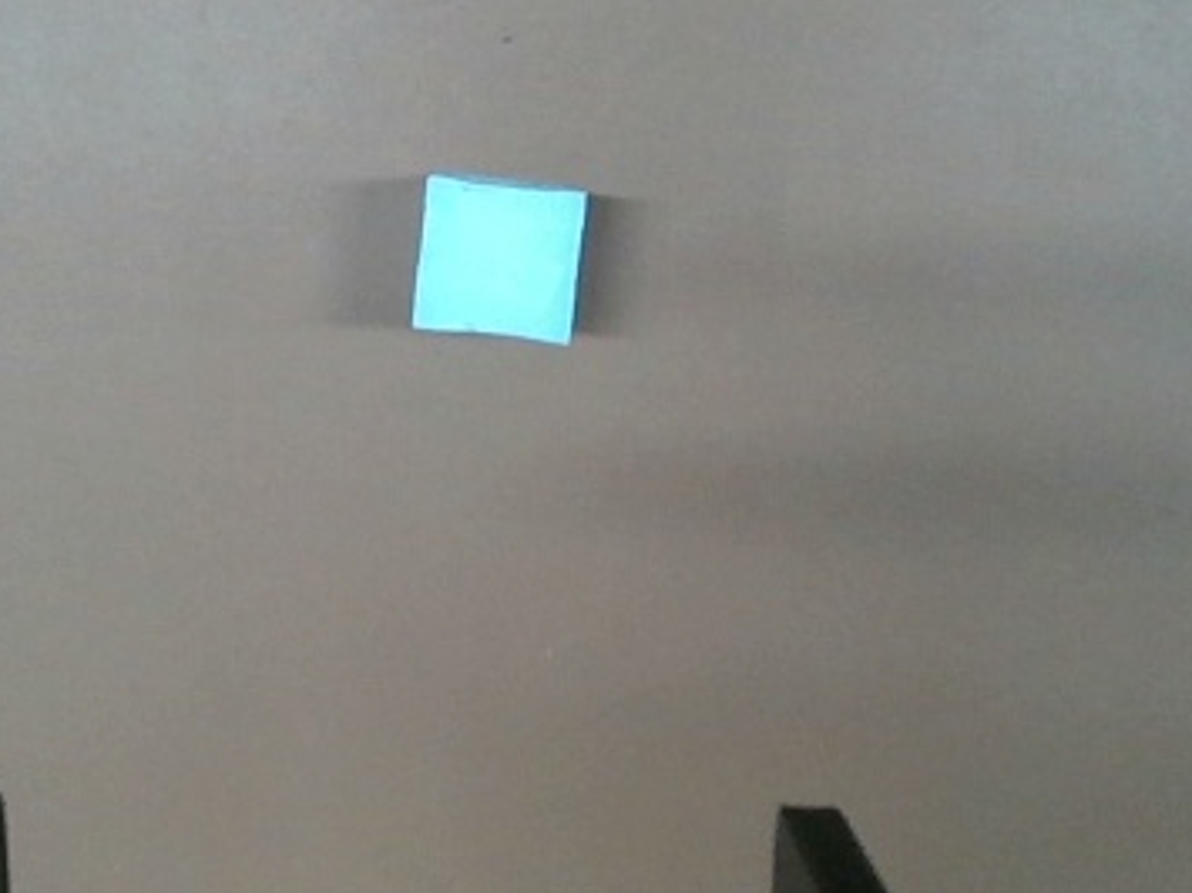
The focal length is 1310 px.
Q1. Set the gripper width for the blue block @ (505, 240): how wide is it? A rough figure will do. Tell me briefly.
A1. 60 millimetres

